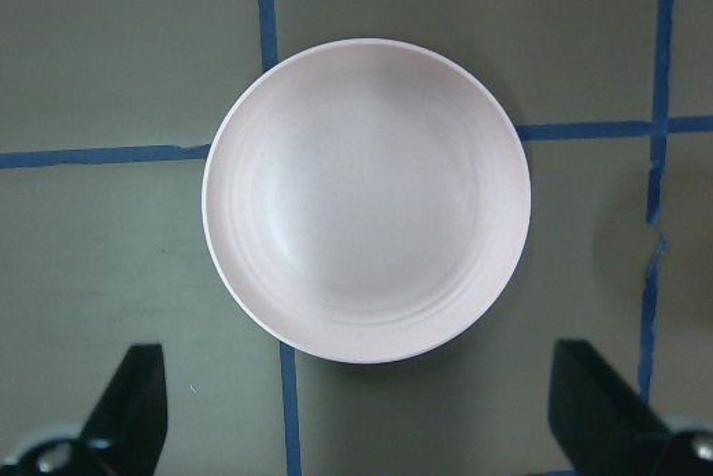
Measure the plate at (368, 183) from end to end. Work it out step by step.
Actual size ≈ 19.9 cm
Edge pixels: (202, 200), (529, 200)
Size in pixels = 529 - 202 = 327 px
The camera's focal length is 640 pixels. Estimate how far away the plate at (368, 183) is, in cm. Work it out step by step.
Depth = focal length · actual size / size in pixels = 640 · 19.9 / 327 = 38.9 cm
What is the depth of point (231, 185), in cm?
40.3
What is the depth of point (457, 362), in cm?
43.5
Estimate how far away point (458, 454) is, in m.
0.448
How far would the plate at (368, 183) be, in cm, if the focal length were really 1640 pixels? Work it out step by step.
Depth = focal length · actual size / size in pixels = 1640 · 19.9 / 327 = 99.8 cm
